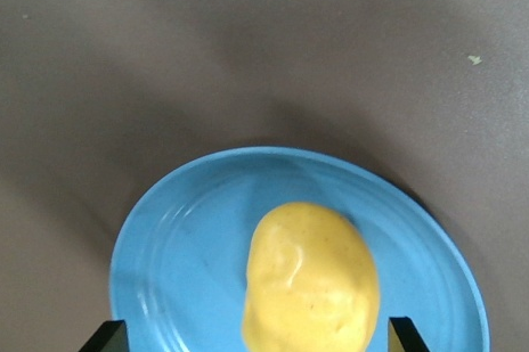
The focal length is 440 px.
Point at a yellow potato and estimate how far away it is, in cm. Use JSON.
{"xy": [311, 302], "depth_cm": 18.1}
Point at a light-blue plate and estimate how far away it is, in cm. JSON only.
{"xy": [179, 255], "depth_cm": 24.5}
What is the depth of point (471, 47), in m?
0.186
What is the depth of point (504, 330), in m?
0.216
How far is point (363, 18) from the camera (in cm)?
19.5
